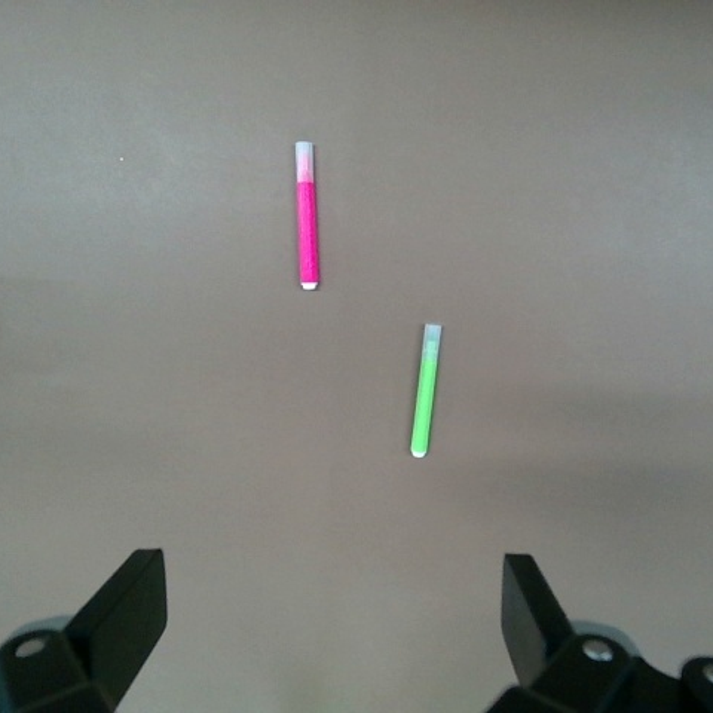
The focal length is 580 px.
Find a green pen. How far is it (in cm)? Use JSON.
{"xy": [425, 391], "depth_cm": 56.2}
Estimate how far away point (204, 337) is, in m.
0.562
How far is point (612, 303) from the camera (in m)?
0.552
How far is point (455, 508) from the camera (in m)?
0.591
